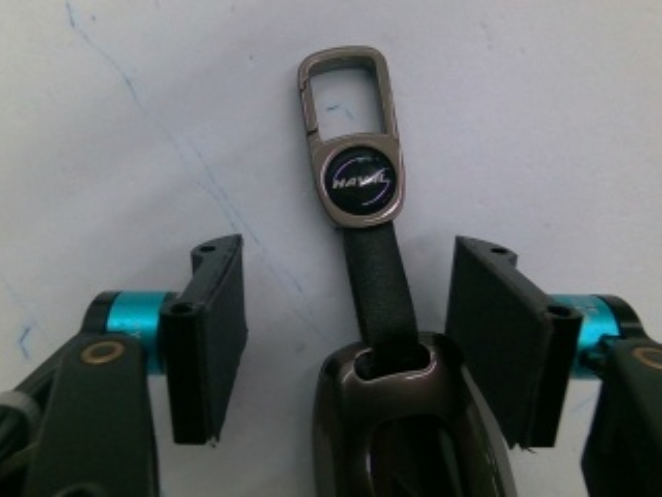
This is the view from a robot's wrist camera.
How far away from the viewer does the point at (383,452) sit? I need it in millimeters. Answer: Maybe 88 millimeters.
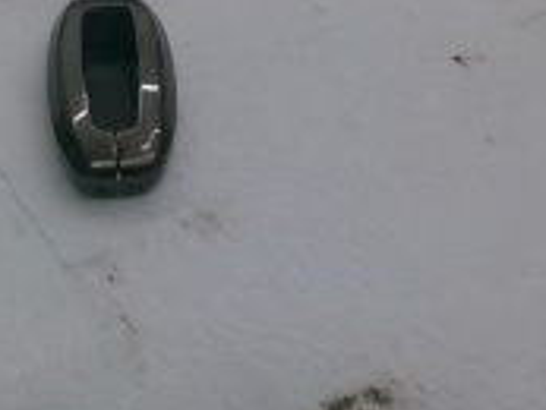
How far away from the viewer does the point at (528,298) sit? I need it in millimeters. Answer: Maybe 200 millimeters.
